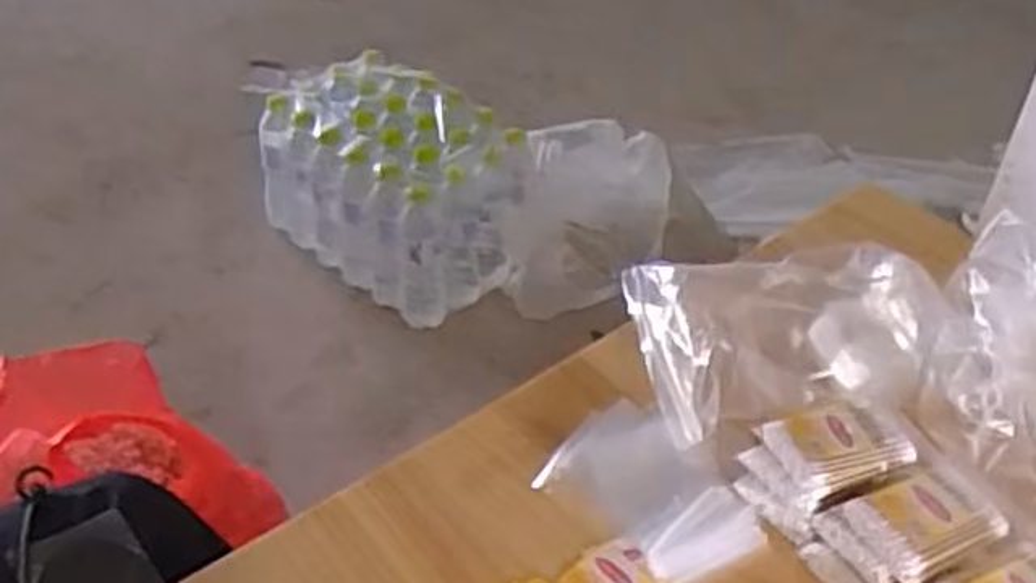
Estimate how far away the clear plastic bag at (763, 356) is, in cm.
74.8
